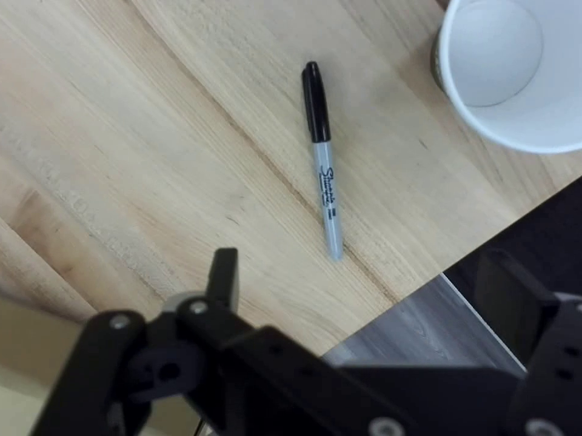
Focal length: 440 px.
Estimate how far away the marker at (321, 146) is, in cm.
30.1
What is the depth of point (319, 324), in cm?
34.7
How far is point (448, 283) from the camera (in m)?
1.224
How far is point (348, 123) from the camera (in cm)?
29.8
